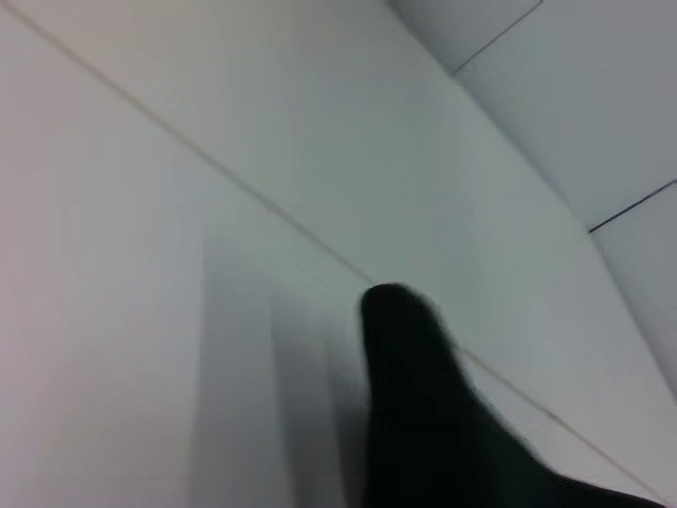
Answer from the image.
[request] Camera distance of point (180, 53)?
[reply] ~0.334 metres
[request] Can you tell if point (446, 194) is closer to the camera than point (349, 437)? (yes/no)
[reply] no
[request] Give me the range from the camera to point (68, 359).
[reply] ~0.181 metres
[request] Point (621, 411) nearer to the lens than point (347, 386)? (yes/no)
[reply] no
